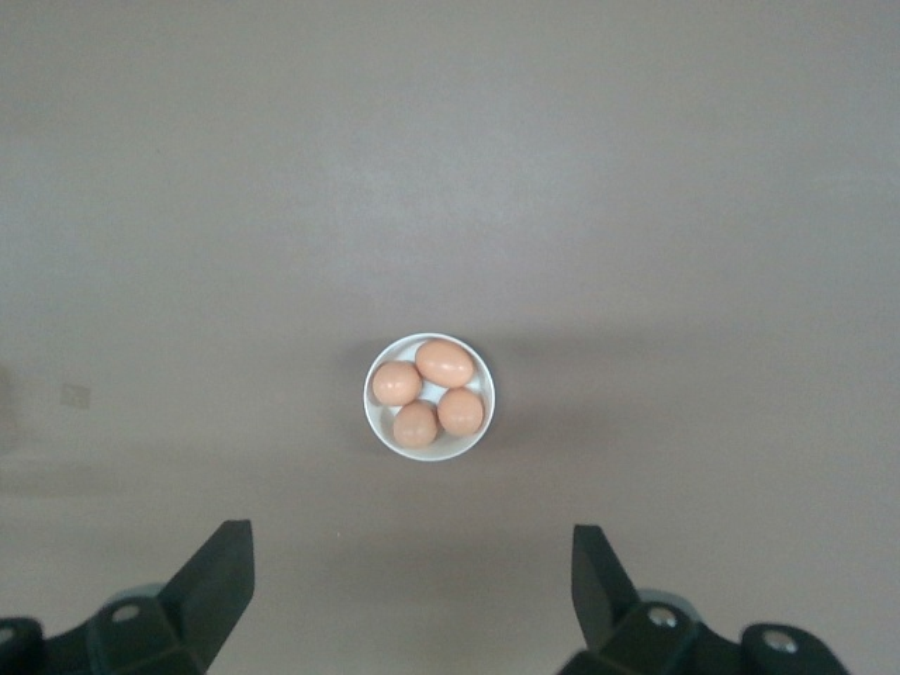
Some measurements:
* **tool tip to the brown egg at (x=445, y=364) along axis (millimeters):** 332
